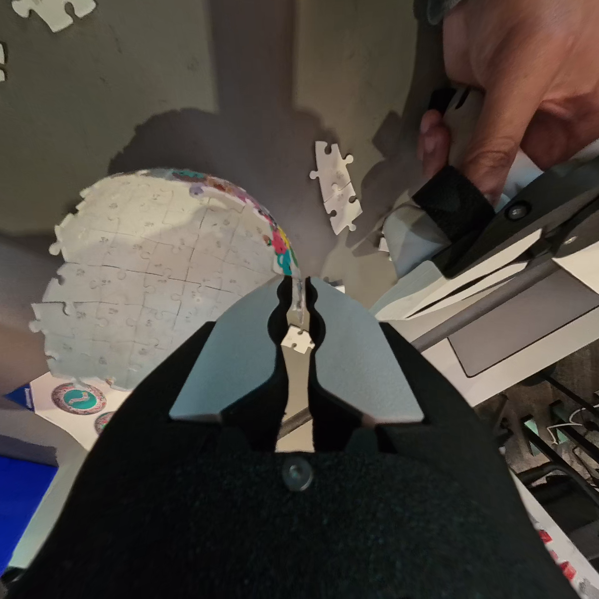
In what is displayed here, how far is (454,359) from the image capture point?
313 mm

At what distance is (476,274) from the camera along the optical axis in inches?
5.19

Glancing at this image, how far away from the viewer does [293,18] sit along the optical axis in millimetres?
150

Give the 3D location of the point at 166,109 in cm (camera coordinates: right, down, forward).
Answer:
(-8.5, -12.1, 16.0)

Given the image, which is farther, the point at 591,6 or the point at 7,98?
the point at 7,98

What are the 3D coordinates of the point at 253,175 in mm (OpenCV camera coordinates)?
(-34, -91, 185)

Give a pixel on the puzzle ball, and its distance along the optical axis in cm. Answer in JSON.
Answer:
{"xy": [155, 278], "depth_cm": 11.5}

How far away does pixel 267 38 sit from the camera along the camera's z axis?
0.152 meters

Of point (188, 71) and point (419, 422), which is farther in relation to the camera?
point (188, 71)

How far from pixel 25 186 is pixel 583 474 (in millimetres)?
3183

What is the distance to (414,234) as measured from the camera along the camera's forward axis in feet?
0.481

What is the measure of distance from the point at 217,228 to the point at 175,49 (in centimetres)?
12.8

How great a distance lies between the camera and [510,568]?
0.039 meters

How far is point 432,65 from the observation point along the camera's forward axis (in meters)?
0.171

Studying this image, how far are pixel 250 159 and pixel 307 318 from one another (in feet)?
0.476

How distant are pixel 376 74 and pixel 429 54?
0.123 ft

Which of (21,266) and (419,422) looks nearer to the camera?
(419,422)

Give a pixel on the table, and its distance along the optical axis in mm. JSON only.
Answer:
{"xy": [97, 107], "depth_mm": 154}

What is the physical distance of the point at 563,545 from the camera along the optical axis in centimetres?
20.1
